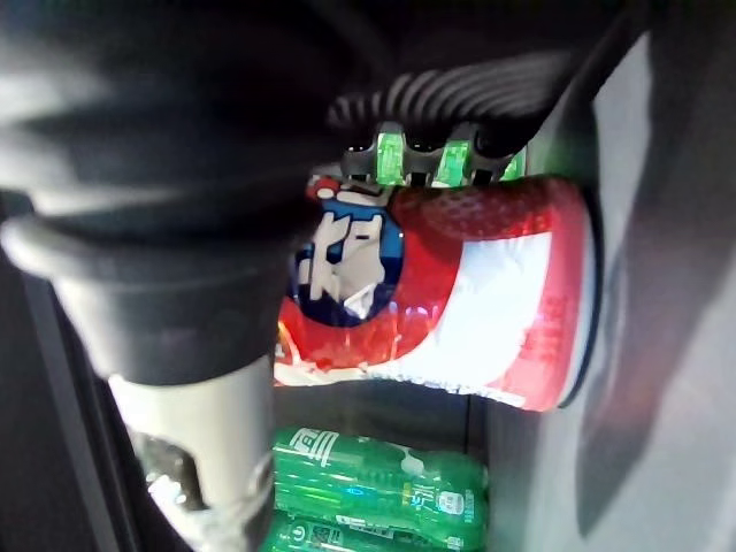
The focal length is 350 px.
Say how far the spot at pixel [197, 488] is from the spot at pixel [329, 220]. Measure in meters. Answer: 0.061
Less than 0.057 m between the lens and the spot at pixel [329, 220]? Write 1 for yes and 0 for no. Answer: 0
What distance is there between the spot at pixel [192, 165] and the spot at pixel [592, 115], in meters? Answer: 0.077
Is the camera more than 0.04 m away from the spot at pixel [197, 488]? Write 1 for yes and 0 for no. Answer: 1
